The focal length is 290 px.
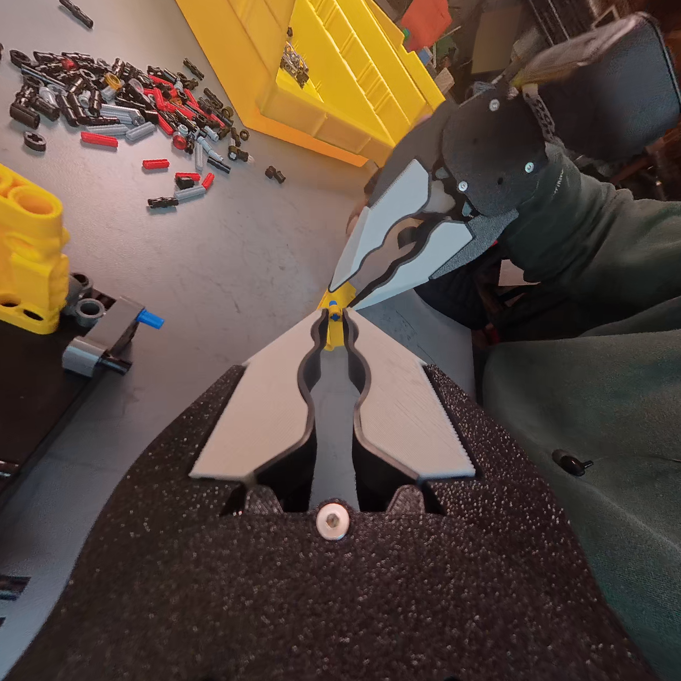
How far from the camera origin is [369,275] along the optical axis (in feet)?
0.956

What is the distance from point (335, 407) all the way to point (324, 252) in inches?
5.56

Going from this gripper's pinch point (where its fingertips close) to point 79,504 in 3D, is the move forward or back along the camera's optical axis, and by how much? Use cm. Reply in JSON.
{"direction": "back", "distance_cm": 5.4}

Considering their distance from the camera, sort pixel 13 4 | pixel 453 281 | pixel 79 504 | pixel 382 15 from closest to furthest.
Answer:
pixel 79 504 < pixel 13 4 < pixel 453 281 < pixel 382 15

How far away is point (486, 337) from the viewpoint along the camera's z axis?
41.2cm

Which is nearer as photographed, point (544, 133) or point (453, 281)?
point (544, 133)

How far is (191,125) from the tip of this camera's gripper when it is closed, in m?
0.180

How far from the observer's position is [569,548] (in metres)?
0.052

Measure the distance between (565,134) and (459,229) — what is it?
71mm

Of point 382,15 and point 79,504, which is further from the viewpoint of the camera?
point 382,15

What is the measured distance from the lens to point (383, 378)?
0.091 meters

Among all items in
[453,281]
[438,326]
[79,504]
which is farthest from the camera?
[453,281]

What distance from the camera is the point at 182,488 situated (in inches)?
2.40

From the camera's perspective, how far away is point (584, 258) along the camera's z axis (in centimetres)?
30.5

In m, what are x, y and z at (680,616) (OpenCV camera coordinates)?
(0.173, 0.141, 0.146)

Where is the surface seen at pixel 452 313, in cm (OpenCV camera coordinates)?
(14.6, -3.5, 37.2)

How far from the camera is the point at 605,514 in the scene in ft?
0.598

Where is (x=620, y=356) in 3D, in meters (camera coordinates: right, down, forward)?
(0.235, 0.013, 0.240)

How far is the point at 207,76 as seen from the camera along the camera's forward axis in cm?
25.3

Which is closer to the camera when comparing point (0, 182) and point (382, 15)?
point (0, 182)

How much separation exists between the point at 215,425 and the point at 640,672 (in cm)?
8.6

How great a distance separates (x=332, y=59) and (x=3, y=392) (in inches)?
19.46

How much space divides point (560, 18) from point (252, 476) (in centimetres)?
650.6

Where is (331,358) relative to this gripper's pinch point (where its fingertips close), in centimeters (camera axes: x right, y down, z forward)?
(-0.6, 2.7, 5.5)

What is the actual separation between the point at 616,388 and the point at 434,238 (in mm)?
193

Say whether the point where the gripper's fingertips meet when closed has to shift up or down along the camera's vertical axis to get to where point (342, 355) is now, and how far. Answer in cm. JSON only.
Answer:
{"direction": "down", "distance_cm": 2.6}

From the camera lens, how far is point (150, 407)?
4.89 inches
